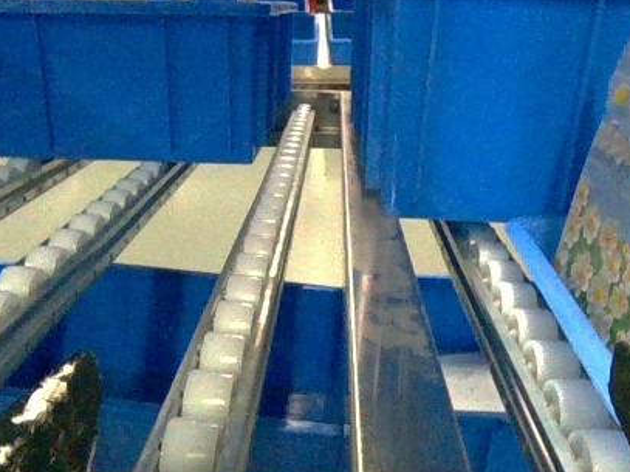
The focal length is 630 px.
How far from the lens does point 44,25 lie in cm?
62.8

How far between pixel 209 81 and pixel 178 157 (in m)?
0.09

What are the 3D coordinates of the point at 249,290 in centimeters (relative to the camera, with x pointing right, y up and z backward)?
(-4.1, -3.4, -39.4)

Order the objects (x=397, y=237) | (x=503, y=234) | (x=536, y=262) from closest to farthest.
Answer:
(x=536, y=262), (x=397, y=237), (x=503, y=234)

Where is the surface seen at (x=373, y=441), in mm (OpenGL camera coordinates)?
(23, -82, -249)

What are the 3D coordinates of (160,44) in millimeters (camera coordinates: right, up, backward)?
(-159, 197, -633)

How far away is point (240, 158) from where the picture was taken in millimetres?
683

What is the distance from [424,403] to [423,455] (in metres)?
0.03

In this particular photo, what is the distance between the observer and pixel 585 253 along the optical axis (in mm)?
345

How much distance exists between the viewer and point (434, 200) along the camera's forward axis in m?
0.43

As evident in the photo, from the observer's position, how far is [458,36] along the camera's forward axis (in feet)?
1.28

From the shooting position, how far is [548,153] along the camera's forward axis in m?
0.42

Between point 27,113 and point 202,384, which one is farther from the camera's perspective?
point 27,113

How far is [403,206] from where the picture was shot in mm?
438

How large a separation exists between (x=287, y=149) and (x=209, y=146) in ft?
0.39

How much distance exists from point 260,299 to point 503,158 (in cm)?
18.8

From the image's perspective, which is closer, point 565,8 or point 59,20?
point 565,8

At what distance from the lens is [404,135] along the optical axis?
0.42m

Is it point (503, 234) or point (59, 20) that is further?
point (59, 20)

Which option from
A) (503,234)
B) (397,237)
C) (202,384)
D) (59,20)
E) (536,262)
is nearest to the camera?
(202,384)

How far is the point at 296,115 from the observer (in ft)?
3.14

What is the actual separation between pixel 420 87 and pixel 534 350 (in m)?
0.18
